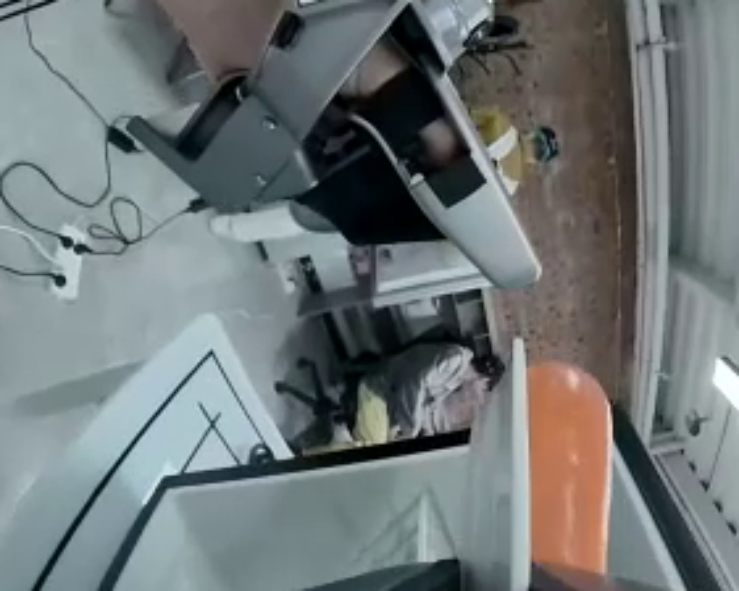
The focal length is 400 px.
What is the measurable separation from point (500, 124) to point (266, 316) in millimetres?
1585

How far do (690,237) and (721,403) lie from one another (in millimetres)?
1226

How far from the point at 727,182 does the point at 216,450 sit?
272.1cm

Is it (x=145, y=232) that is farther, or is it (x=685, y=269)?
(x=685, y=269)

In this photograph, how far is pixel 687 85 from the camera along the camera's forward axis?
6.377ft

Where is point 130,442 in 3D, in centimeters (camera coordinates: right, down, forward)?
(-26.4, 14.5, 40.0)

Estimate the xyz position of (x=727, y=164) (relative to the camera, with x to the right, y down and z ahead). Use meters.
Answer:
(1.991, -0.884, 1.708)

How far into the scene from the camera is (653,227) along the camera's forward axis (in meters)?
2.092

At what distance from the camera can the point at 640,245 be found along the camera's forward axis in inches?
90.06

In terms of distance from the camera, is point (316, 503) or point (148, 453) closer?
point (316, 503)

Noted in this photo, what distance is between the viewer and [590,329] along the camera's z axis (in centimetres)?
275.4

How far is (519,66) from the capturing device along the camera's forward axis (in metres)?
2.266

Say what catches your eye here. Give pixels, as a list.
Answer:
- plate (487, 566)
- sausage (564, 460)

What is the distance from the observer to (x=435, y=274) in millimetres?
1882

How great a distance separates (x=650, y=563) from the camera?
16.0 cm

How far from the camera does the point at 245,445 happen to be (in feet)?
1.885

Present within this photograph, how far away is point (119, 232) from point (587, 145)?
2585 millimetres

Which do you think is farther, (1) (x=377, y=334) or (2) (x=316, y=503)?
(1) (x=377, y=334)
